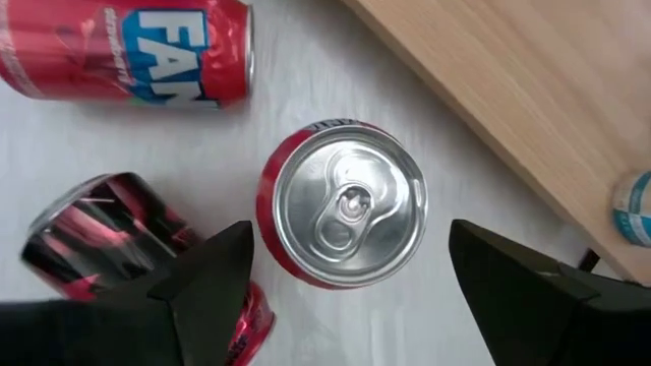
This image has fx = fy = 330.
Prompt: For the dark red can located at column 102, row 229 to end up at the upright red can located at column 351, row 208, does it shift right or left?
(a) right
(b) left
Response: (a)

Prompt: Is the gripper to the left or right of the red Fanta can located at column 132, row 51 in the image?
(a) right
(b) left
Response: (a)

Prompt: Vertical direction only, in the image: which way is the dark red can located at column 102, row 229 from the red Fanta can located at column 132, row 51, up or down?
(a) down
(b) up
Response: (a)

Prompt: moving the gripper 70 mm forward: do the fingertips end up past the dark red can located at column 102, row 229?
(a) No
(b) Yes
Response: (b)

Prompt: To get to the red Fanta can located at column 132, row 51, does the upright red can located at column 351, row 208 need to travel up or down in the frame?
(a) down
(b) up
Response: (b)

